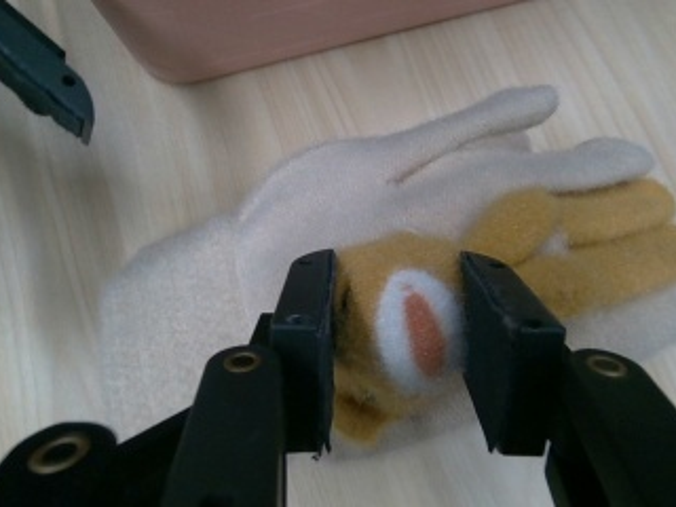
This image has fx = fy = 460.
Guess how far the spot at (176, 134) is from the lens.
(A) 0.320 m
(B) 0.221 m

B

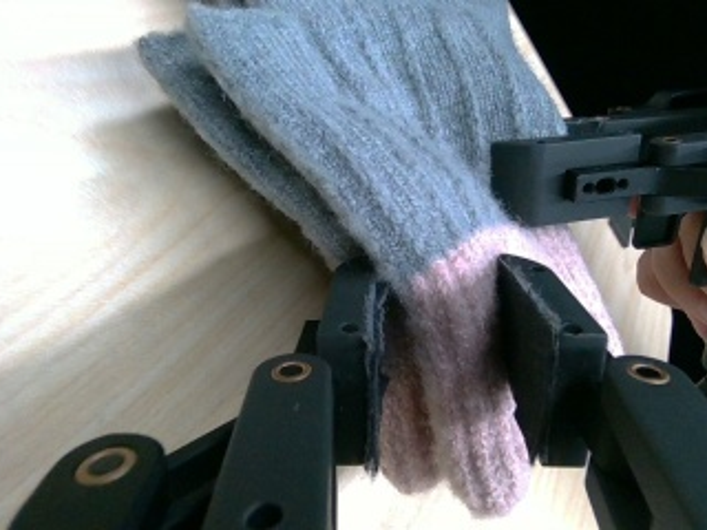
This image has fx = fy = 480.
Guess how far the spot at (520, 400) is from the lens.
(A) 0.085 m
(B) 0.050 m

A

